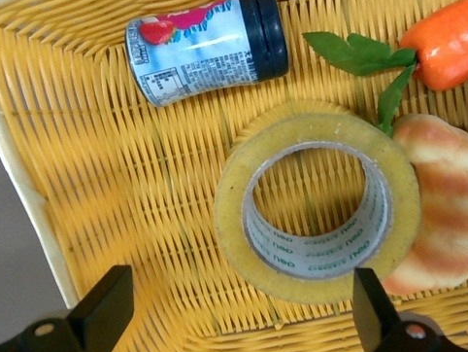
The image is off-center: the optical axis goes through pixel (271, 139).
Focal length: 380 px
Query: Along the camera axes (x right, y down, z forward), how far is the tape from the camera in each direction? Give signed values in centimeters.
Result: (1.3, 7.5, 21.9)
